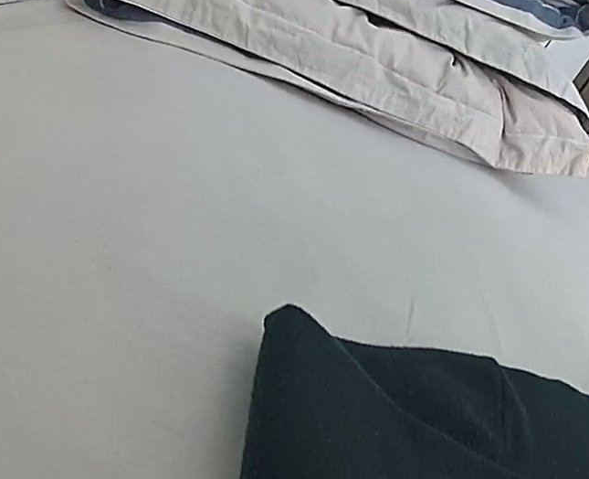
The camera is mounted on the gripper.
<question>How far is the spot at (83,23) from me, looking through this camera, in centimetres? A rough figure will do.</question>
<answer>Around 58 cm.</answer>
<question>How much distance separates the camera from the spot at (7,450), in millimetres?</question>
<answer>Around 167 mm.</answer>
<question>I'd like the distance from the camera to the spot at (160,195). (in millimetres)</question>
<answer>Around 340 mm.</answer>
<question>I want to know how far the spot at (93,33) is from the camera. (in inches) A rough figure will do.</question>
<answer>Around 22 in.</answer>
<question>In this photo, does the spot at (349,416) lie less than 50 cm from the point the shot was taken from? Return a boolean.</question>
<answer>True</answer>
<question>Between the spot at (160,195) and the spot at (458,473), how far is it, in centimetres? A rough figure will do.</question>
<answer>Around 23 cm.</answer>
